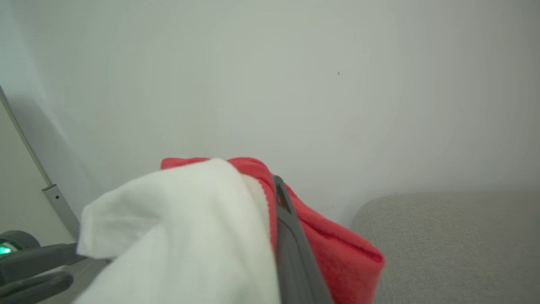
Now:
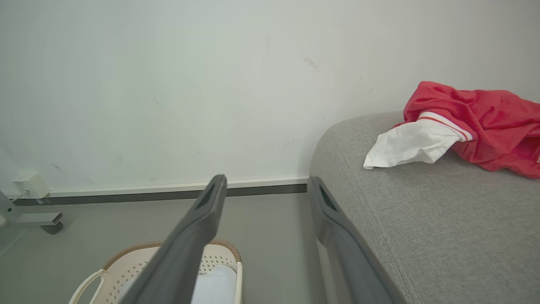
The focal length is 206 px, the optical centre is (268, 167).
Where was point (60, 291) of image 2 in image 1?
out of view
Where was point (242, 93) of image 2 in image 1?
[283, 162]
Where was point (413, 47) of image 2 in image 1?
[457, 124]
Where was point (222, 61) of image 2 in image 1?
[267, 137]
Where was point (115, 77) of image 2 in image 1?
[182, 147]
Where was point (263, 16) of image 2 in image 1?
[304, 103]
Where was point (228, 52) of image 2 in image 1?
[272, 130]
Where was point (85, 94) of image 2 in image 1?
[157, 157]
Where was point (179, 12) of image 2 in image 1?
[235, 101]
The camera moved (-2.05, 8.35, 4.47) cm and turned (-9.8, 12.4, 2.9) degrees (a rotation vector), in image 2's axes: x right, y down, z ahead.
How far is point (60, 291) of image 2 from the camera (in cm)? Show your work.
In image 1: out of view, so can't triangulate
Estimated depth ≈ 53.3 cm
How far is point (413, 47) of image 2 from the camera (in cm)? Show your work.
In image 1: (457, 124)
Lens distortion: too large to triangulate
Estimated depth ≈ 48.3 cm
